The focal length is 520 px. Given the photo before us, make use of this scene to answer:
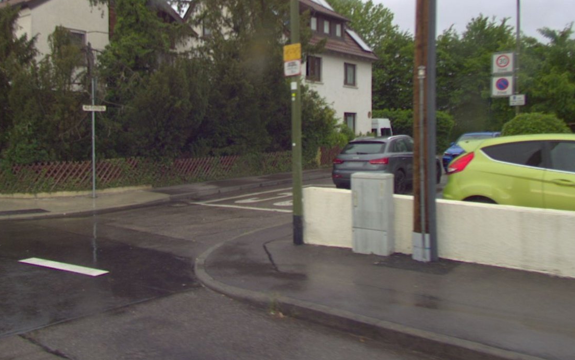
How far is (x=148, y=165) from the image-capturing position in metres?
15.0

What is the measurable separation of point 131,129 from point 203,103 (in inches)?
89.7

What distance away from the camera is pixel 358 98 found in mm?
31918

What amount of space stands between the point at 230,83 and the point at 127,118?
403cm

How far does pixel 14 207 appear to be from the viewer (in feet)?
43.5

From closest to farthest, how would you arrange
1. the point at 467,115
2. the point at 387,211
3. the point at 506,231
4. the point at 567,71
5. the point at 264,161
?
the point at 506,231 < the point at 387,211 < the point at 567,71 < the point at 264,161 < the point at 467,115

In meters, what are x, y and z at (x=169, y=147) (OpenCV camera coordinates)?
(-3.57, -0.96, 15.40)

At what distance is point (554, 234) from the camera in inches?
219

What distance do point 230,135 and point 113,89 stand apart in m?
4.27

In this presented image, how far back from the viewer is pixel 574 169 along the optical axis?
7051 mm

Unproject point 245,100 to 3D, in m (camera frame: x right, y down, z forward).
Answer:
(-1.50, -2.71, 18.11)

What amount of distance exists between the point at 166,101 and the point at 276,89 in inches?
230

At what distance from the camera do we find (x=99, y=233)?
13860 mm

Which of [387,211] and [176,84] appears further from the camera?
[176,84]

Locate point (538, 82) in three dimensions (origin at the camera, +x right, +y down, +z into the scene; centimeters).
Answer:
(730, -283, 1633)

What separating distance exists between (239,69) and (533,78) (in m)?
8.72

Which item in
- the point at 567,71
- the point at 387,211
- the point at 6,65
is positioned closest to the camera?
the point at 387,211

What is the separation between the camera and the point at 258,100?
18635mm

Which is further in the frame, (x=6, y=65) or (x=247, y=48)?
(x=247, y=48)

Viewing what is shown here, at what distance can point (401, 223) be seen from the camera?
21.2 feet

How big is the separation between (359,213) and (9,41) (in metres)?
12.4

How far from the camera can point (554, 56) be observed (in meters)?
17.0
